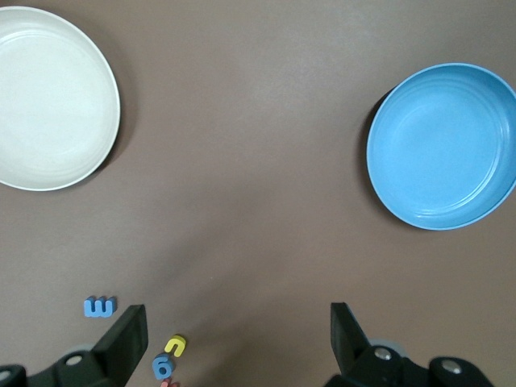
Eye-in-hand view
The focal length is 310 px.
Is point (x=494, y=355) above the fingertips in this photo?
No.
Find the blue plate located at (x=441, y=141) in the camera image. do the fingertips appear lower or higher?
Lower.
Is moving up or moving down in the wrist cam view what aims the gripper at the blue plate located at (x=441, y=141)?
Up.
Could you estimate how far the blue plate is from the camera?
About 38.7 cm.
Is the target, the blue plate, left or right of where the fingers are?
Right.
